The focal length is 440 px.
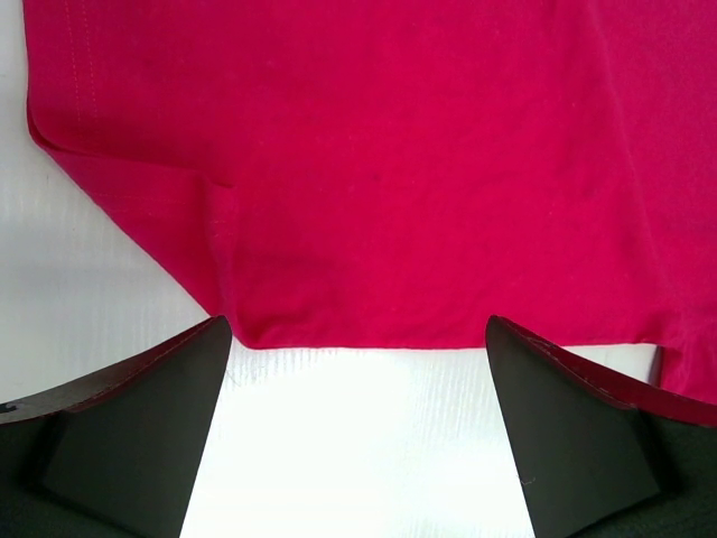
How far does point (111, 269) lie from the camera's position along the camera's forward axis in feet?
0.672

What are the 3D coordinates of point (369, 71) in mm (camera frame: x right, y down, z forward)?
(5, -109, 234)

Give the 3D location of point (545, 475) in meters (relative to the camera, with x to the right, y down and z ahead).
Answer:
(0.044, 0.047, 0.103)

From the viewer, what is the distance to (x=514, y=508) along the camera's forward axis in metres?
0.323

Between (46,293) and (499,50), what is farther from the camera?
(499,50)

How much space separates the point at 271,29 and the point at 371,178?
0.088m

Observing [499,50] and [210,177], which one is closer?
[210,177]

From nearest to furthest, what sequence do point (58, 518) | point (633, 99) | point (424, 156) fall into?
1. point (58, 518)
2. point (424, 156)
3. point (633, 99)

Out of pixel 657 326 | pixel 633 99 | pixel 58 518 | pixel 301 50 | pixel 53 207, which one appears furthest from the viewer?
pixel 657 326

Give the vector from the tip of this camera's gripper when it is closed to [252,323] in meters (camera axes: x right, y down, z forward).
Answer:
(-0.055, 0.007, 0.080)

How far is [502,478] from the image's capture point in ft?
1.031

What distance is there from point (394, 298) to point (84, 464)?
7.82 inches

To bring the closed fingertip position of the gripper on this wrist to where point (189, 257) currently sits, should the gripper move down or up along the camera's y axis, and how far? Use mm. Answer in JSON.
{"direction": "up", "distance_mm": 26}

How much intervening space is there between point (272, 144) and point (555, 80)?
0.187 metres

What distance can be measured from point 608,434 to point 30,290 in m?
0.226

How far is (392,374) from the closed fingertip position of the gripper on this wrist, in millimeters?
129

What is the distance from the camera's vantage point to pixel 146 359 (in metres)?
0.102

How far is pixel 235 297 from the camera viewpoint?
0.225 m

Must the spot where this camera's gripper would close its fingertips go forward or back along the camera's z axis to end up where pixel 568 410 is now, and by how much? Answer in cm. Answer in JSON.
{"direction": "back", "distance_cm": 5.8}

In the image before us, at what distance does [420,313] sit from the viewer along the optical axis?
267 mm

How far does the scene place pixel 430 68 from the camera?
0.246 m

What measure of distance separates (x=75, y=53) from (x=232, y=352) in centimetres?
15.3

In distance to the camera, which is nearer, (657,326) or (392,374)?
(392,374)

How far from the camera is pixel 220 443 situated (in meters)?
0.237

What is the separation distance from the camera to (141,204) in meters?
0.202

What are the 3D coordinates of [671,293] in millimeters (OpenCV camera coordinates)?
(248, 14, 346)

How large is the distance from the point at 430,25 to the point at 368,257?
134 mm
